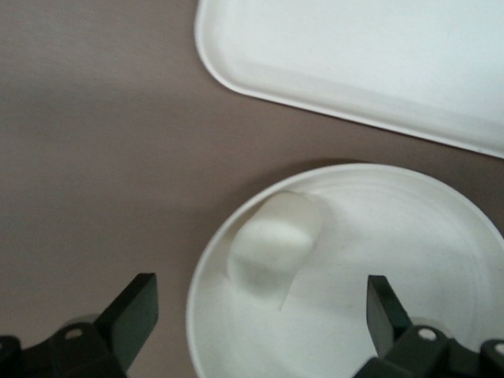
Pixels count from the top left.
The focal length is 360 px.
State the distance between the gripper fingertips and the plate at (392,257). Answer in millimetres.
100 mm
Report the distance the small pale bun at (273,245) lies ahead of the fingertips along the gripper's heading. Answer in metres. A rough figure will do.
0.04 m
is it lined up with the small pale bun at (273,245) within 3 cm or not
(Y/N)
Y
